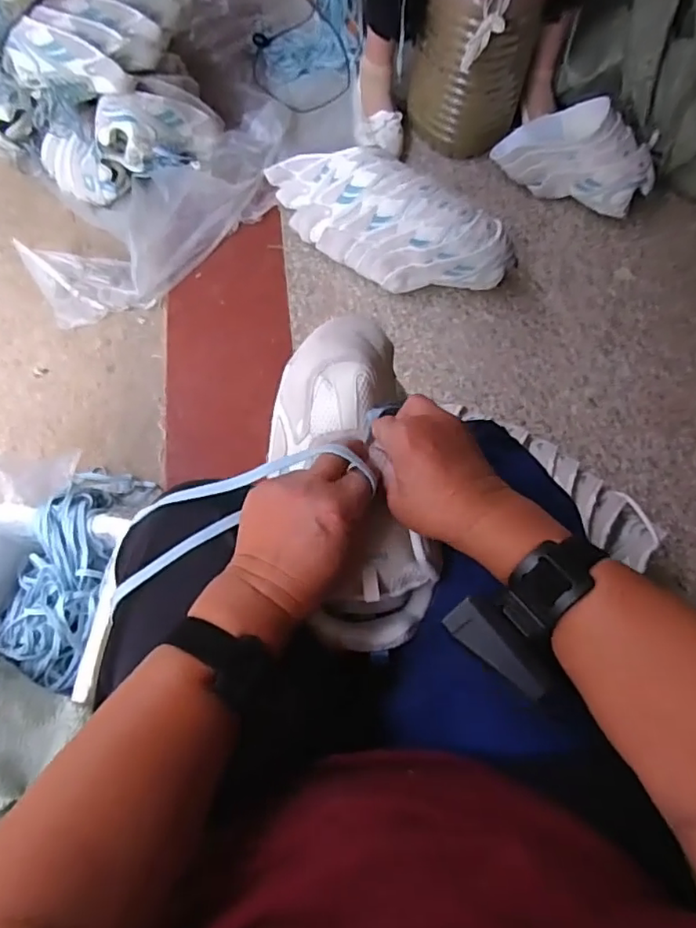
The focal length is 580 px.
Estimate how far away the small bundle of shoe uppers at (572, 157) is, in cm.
110.7
